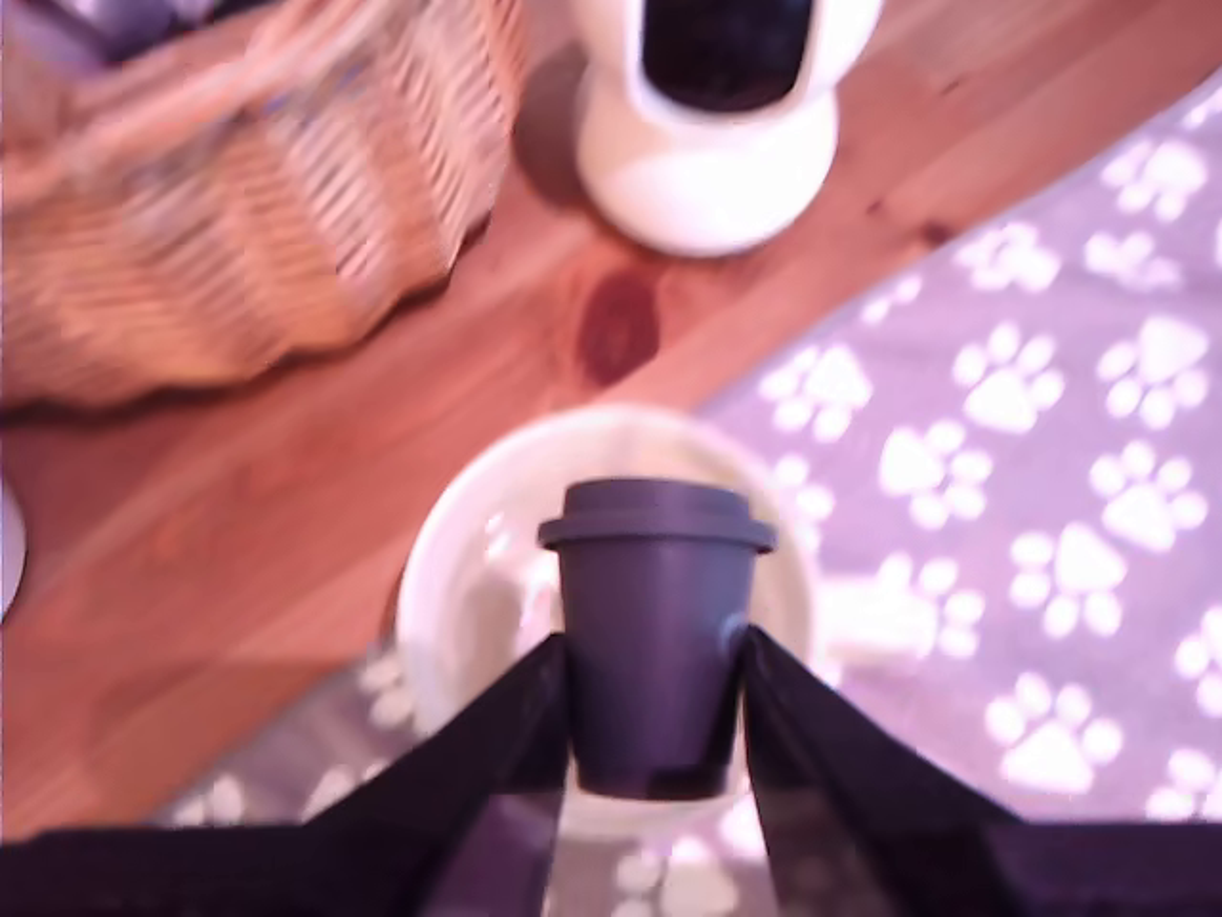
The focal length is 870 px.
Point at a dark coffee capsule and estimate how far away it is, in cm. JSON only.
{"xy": [655, 640], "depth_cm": 11.1}
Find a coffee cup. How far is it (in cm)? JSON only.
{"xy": [459, 574], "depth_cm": 20.7}
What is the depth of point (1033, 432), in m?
0.263
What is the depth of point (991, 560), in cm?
25.0
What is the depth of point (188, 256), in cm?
19.4
